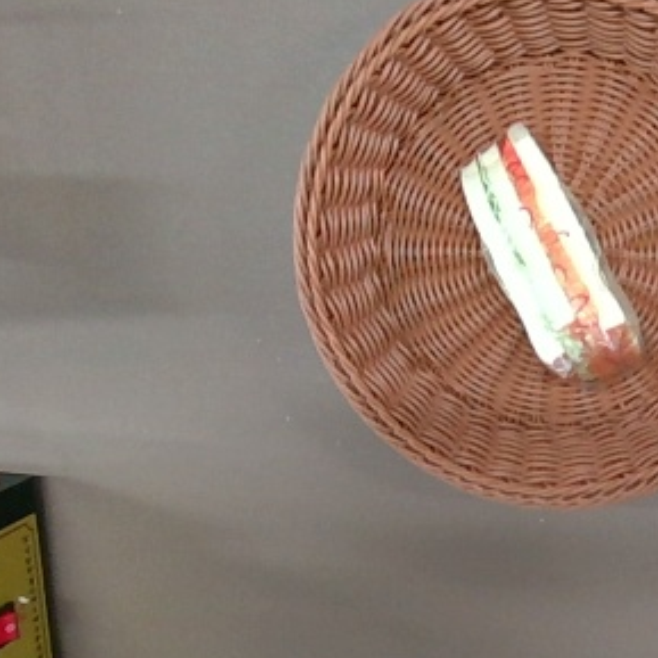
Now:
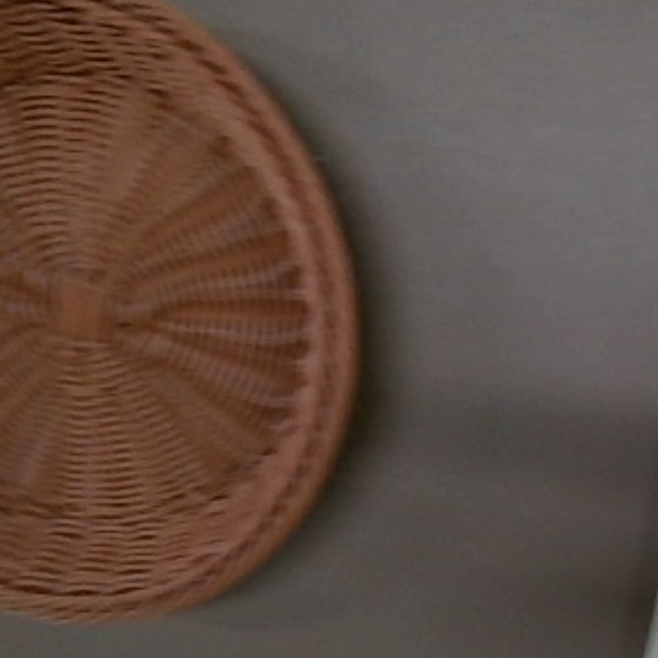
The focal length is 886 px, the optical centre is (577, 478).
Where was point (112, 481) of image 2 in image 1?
[576, 393]
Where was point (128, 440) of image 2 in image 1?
hidden
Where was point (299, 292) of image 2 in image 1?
out of view
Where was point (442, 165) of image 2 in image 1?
out of view
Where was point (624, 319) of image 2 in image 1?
out of view
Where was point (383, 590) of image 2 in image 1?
out of view
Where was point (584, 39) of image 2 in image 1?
out of view
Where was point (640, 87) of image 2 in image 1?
out of view
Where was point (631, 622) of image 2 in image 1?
out of view
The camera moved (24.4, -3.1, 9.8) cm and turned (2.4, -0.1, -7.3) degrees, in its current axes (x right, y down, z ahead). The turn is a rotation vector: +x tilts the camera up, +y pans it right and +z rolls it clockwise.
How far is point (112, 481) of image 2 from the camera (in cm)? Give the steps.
In image 1: (576, 393)
Lens distortion: small
Corrected for the turn = (576, 393) rotated by (-2.4, 0.1, 7.3) degrees = (586, 431)
Disparity in x = 586 − 112 = 474 px
Pixels from centre = 586 − 577 = 9 px
Depth = (focal length × move right − pixels from centre × move ahead) ÷ disparity = (886 × 24.4 − 9 × 9.8) ÷ 474 = (21618.4 − 88.2) ÷ 474 = 21530.2 ÷ 474 = 45.4 cm
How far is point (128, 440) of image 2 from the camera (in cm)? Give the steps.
In image 1: hidden, so can't triangulate
Depth ≈ 44.5 cm
